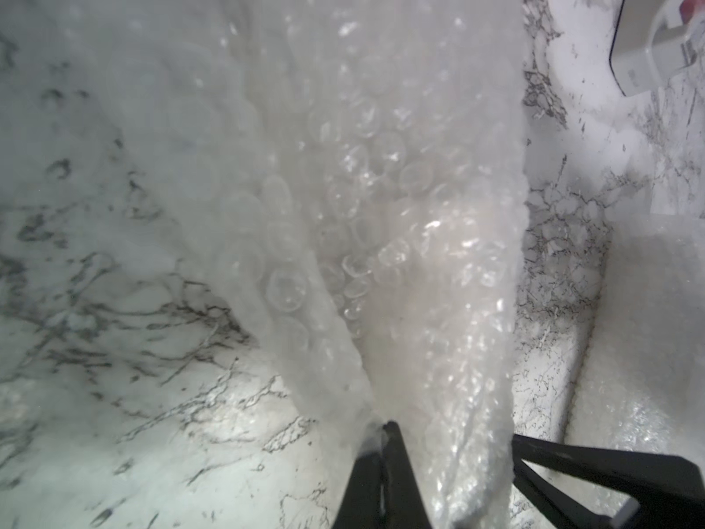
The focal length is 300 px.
Compute the depth difference, the spot at pixel x=331, y=439 minus the spot at pixel x=42, y=352. Don't use digits. Five centimetres.
Give me the depth of the spot at pixel x=77, y=83. Don't use digits. Nine centimetres.
In the actual world, the spot at pixel x=543, y=163 is how far from the spot at pixel x=42, y=352? Don't use digits. Twenty-six centimetres.
The spot at pixel x=543, y=163: less than 10 centimetres from camera? No.
Please tell me the depth of the spot at pixel x=595, y=170 as seen from the camera. Don't use digits. Twenty-four centimetres.
Estimate the camera's range to the spot at pixel x=79, y=267. Don't use digits. Nine centimetres.
What distance is the spot at pixel x=183, y=406 from the camera at? Don't use digits. Eleven centimetres.
Can you measure the spot at pixel x=595, y=170 to the spot at pixel x=183, y=406? Don't use digits. Thirty-two centimetres.
